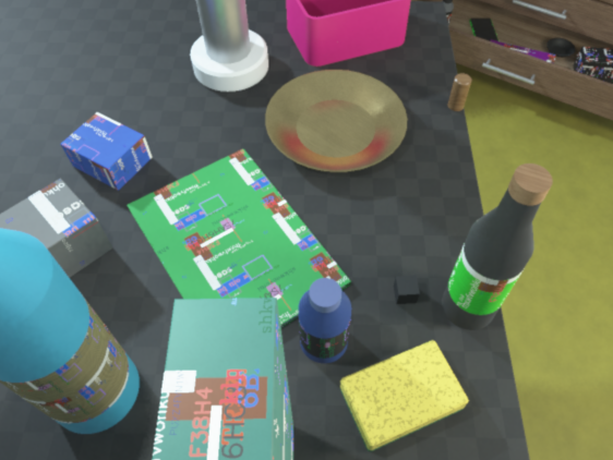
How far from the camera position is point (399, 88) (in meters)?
0.830

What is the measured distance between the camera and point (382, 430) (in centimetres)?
53.2

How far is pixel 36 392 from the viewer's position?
45.3 centimetres

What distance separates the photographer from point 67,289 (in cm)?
42.0

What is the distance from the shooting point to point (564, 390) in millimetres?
1264

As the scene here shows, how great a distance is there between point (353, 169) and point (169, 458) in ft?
1.614

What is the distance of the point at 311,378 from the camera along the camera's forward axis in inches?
23.14

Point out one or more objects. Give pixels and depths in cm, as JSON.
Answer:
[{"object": "bottle", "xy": [324, 321], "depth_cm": 52.4}, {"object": "bin", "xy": [349, 25], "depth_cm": 81.7}, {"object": "book", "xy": [233, 237], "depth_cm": 67.6}, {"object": "block", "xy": [406, 289], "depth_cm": 61.8}]

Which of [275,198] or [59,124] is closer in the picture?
[275,198]

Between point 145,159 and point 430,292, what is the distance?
16.10 inches

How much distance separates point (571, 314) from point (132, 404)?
115.0 cm

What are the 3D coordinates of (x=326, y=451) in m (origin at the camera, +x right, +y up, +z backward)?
(0.020, -0.217, -0.547)

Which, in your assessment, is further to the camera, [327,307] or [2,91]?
[2,91]

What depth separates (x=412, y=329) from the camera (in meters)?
0.616

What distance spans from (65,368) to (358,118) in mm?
511

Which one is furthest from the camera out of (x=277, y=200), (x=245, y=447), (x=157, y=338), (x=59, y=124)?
(x=59, y=124)

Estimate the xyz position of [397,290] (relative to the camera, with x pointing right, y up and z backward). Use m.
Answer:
(0.102, -0.067, -0.620)

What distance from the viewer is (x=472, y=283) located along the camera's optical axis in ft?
1.774
